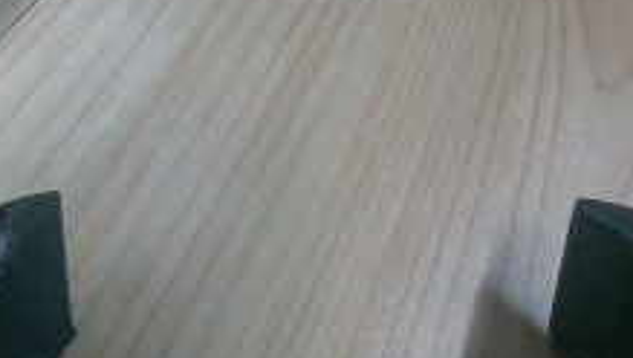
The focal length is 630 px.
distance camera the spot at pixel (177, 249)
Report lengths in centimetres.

10.5 cm

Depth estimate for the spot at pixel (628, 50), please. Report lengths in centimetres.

13.9 cm

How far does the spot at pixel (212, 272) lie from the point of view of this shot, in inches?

4.1 in

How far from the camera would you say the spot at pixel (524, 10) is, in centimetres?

14.3 cm

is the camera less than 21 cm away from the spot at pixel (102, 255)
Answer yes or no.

yes

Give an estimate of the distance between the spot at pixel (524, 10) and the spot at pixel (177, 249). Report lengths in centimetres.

9.2 cm

